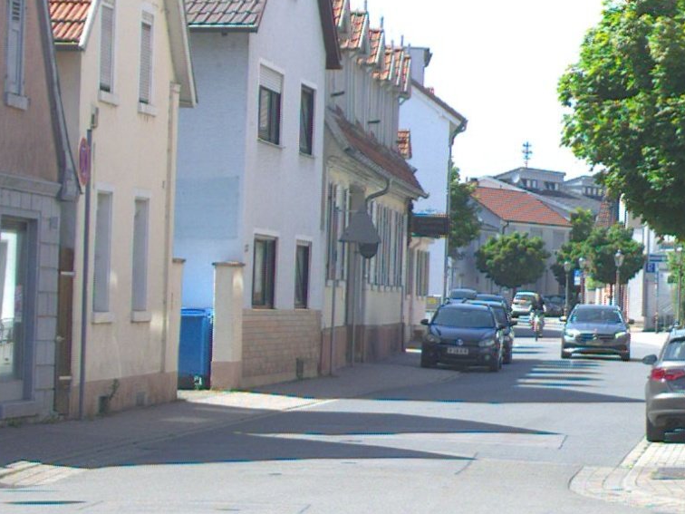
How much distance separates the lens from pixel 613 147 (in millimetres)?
31813

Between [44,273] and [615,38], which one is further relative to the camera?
[44,273]

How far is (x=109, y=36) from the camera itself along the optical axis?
124 feet

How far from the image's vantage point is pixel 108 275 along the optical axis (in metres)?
38.5

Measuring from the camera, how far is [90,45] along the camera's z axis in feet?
124

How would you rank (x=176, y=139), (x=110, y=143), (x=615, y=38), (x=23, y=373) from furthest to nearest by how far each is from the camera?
(x=176, y=139) → (x=110, y=143) → (x=23, y=373) → (x=615, y=38)

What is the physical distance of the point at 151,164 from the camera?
135 ft

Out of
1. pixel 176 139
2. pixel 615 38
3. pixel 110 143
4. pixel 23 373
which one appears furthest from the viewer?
pixel 176 139

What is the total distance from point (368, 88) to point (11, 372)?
105 ft

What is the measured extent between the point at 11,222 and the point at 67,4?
2915 mm

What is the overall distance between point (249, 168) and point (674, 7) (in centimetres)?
2057

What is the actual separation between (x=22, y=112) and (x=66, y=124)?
2057 millimetres

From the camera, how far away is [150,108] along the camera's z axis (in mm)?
41162

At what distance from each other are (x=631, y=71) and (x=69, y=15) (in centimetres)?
799

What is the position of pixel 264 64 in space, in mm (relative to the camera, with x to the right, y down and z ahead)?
(-1273, -3100, 50676)

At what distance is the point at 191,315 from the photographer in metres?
43.9

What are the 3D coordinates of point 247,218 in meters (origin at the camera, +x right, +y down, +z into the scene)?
(-1.54, -0.63, 50.74)

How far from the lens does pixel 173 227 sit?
42.9 m

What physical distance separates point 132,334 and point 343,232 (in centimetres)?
1863

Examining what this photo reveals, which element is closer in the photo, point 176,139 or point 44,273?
point 44,273

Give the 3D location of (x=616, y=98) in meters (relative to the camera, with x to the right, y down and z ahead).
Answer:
(2.75, -1.59, 31.20)

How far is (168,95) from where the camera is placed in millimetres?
42254

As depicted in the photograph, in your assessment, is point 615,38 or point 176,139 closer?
point 615,38
